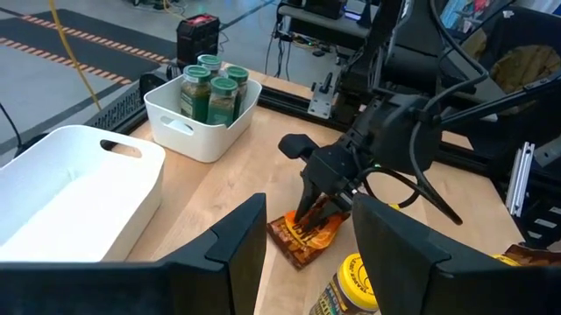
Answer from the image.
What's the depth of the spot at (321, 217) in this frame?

38.1 centimeters.

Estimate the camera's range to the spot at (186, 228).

37.2 centimeters.

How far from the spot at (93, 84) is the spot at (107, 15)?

164.1 centimeters.

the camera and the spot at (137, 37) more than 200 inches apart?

No.

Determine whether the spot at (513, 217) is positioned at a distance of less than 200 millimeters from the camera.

No.

